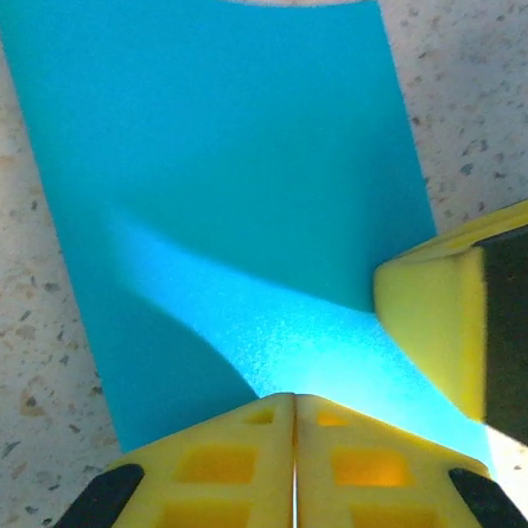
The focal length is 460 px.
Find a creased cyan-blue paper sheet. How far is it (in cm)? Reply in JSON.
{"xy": [223, 146], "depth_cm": 10.5}
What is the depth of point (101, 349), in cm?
9.5
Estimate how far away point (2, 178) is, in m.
0.093
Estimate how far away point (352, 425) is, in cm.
7.7
